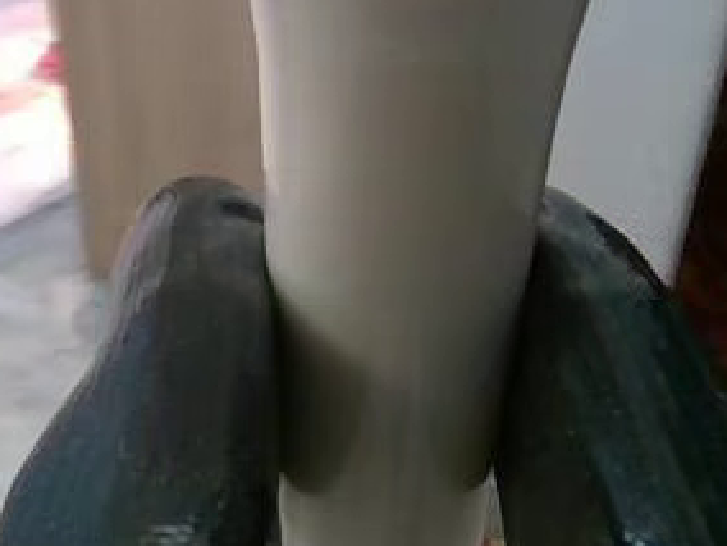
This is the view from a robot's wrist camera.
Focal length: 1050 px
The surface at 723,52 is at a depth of 30.6 inches.
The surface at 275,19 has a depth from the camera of 2.6 inches.
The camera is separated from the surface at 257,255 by 3.3 inches.
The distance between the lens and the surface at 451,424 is 3.3 inches.
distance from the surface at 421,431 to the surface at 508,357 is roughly 0.4 inches
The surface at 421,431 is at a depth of 3.3 inches.
